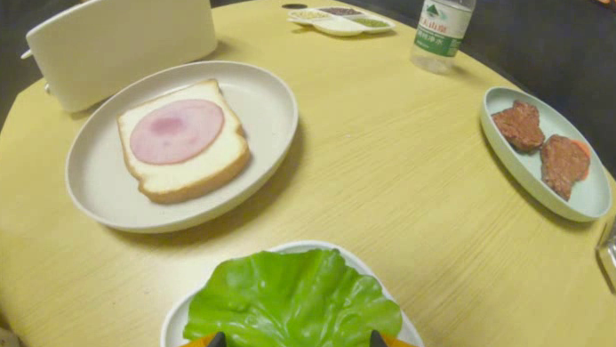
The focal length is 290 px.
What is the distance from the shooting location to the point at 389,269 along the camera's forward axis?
0.175m

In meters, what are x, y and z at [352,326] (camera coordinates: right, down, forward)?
(0.023, 0.086, 0.124)

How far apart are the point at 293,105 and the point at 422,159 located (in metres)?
0.121

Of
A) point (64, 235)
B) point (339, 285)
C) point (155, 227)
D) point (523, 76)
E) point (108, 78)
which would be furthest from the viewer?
point (523, 76)

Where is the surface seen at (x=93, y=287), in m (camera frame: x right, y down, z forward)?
(-0.158, 0.085, 0.154)

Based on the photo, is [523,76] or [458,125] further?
[523,76]

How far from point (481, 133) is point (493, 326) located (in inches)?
8.97

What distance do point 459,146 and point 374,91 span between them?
114 mm

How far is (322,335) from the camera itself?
0.392ft

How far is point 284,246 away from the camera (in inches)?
6.84

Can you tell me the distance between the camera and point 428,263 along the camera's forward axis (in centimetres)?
17.8

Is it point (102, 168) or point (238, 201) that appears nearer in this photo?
point (238, 201)

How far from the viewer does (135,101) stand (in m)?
0.257

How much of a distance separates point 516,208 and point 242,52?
392 mm

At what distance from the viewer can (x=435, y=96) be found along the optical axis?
1.034 ft

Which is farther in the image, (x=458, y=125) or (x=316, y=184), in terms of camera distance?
(x=458, y=125)

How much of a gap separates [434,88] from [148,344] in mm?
406

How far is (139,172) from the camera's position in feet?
0.636

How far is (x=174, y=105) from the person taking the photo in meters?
0.238

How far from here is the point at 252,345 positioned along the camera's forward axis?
0.384ft

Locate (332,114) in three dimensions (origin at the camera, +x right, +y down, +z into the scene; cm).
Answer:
(2.3, -6.6, 27.5)

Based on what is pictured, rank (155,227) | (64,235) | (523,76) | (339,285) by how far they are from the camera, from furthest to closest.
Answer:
(523,76) → (64,235) → (155,227) → (339,285)

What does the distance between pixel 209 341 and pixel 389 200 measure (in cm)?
16.3
